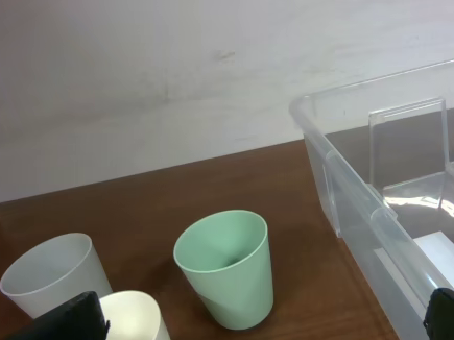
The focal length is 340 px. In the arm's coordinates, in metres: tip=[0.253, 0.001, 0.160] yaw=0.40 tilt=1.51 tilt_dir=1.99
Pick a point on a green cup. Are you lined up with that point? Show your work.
Green cup: pixel (220, 251)
Spot straight below the gripper: below the picture
Error right in the picture ≈ -0.071 m
Error up in the picture ≈ 0.181 m
Picture right, in the arm's axes = (cos(yaw), sin(yaw)) = (cos(0.40), sin(0.40)) = (0.921, 0.389)
Picture up, in the arm's axes = (-sin(yaw), cos(yaw)) = (-0.389, 0.921)
Move = error right × picture right + error up × picture up = -0.071 × (0.921, 0.389) + 0.181 × (-0.389, 0.921) = (-0.136, 0.139) m
Goal = tip + move = (0.253, 0.001) + (-0.136, 0.139) = (0.117, 0.140) m
Length of the move = √((-0.136)² + 0.139²) = 0.194 m
Lined up (within 0.02 m)? 0.194 ≥ 0.02, so no
